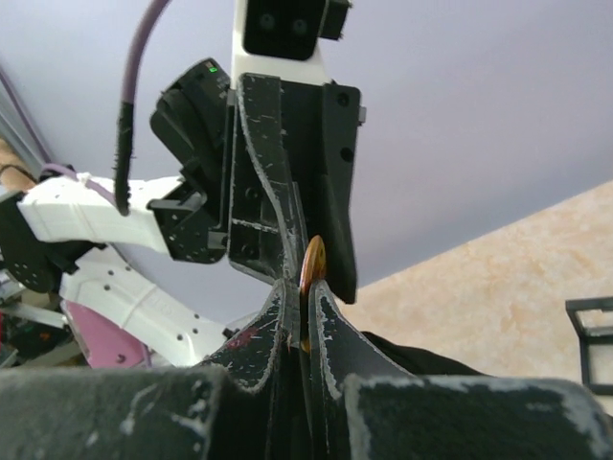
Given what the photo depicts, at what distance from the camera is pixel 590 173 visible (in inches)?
27.57

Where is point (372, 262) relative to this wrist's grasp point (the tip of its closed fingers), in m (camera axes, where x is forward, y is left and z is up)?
(0.645, -0.127, -0.040)

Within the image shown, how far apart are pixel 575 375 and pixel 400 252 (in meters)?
0.40

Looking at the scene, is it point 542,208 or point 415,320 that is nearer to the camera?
point 415,320

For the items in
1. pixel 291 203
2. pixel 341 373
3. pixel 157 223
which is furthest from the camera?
pixel 157 223

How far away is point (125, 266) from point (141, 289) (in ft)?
0.12

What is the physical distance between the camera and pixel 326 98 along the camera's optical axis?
22.0 cm

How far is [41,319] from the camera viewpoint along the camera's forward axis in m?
2.67

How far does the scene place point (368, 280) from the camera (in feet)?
2.67

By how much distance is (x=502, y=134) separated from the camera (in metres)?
0.68

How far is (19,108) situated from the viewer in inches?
27.42

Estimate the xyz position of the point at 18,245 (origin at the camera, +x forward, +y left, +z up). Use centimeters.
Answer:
(44.5, 30.8, -1.7)

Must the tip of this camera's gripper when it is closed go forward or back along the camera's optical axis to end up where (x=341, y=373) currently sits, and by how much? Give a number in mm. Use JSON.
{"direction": "back", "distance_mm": 78}

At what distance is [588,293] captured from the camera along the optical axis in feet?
1.60

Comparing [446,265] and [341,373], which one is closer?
[341,373]

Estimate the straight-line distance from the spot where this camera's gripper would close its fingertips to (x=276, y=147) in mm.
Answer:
81

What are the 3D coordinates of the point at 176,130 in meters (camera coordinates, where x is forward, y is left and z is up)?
(0.314, 0.098, 0.075)

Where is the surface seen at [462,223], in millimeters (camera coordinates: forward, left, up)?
(750, -284, 11)

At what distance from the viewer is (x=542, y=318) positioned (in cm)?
49.2

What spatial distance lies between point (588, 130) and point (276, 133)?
2.233ft

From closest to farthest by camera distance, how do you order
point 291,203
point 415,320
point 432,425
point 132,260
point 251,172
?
point 432,425 < point 291,203 < point 251,172 < point 415,320 < point 132,260

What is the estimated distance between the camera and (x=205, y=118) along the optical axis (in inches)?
12.09

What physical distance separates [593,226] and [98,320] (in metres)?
0.88

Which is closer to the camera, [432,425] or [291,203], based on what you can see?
[432,425]

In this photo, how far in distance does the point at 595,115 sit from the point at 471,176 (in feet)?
0.70

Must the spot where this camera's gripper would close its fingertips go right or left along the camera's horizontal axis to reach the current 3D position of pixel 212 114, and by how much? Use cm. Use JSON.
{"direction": "left", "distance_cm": 6.8}

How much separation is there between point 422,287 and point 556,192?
11.99 inches
